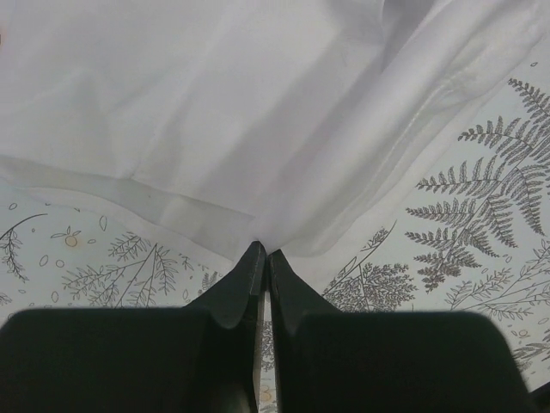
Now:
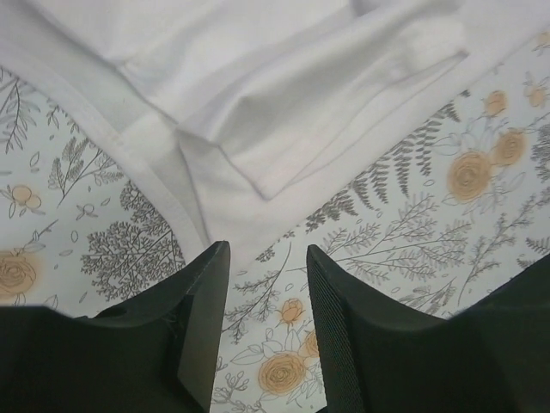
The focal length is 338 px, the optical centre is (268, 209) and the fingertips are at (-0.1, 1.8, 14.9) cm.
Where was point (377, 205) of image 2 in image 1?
[503, 251]
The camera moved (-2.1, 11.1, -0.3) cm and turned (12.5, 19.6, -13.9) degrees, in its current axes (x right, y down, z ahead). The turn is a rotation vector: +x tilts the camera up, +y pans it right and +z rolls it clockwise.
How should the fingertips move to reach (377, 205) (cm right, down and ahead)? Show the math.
Match in image 1: (503, 251)
Lens distortion: small
With the camera's turn undone = (503, 251) rotated by (-12.5, -19.6, 13.9) degrees = (347, 355)
Disparity in y = 355 − 205 = 150 px
Pixels from centre = 355 − 209 = 146 px
Depth = (focal length × move down − pixels from centre × move ahead) ÷ disparity = (338 × 11.1 − 146 × (-0.3)) ÷ 150 = (3751.8 − (-43.8)) ÷ 150 = 3795.6 ÷ 150 = 25.3 cm
Right of the camera = (x − centre x) × depth ÷ focal length = (377 − 268) × 25.3 ÷ 338 = 8.2 cm
Down from the camera = (y − centre y) × depth ÷ focal length = (205 − 209) × 25.3 ÷ 338 = -0.3 cm
From the fingertips = (right, down, depth) − fingertips = (8.2, -0.3, 25.3) − (-0.1, 1.8, 14.9) = (8.3, -2.1, 10.4) cm
Between the fingers? no
